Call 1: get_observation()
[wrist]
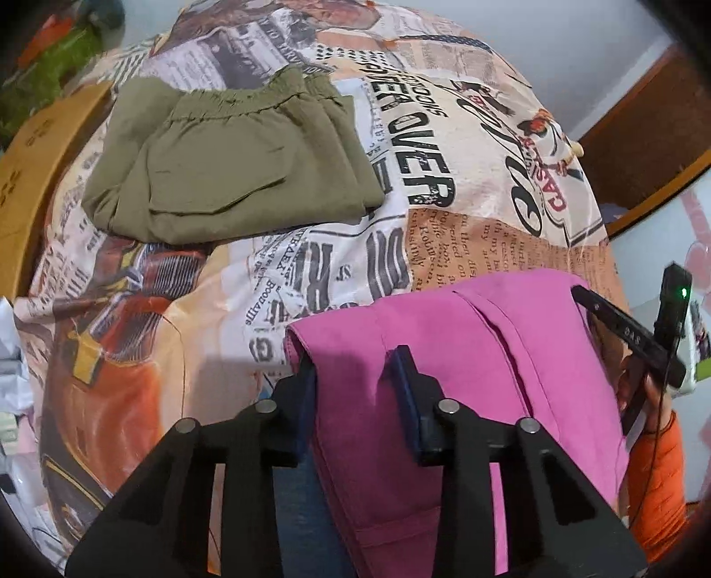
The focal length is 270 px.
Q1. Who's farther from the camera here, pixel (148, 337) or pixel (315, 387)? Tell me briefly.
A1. Pixel (148, 337), by depth.

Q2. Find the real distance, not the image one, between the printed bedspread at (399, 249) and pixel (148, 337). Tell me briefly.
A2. My estimate is 0.196 meters.

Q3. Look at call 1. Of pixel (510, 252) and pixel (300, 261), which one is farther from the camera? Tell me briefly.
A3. Pixel (510, 252) is the farther one.

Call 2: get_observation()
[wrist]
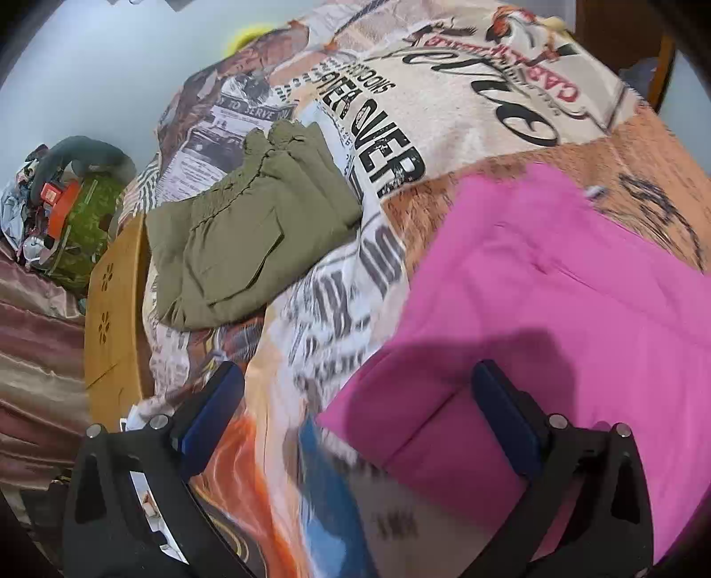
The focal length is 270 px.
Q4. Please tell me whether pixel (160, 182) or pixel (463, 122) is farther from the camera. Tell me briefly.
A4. Farther: pixel (160, 182)

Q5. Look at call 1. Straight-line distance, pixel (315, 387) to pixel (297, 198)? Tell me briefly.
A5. The distance is about 0.138 meters.

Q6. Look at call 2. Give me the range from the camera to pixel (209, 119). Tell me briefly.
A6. I'd estimate 0.380 meters.

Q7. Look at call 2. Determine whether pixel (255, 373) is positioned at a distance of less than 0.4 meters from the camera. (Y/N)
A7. Y

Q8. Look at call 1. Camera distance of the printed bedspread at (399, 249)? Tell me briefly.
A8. The depth is 0.185 meters.

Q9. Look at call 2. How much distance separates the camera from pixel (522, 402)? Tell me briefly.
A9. The camera is 0.072 meters from pixel (522, 402).

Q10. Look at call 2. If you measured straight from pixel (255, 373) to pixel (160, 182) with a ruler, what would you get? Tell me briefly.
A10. Approximately 0.430 meters.

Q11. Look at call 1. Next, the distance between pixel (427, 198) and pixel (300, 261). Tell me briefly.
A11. Looks like 0.102 meters.

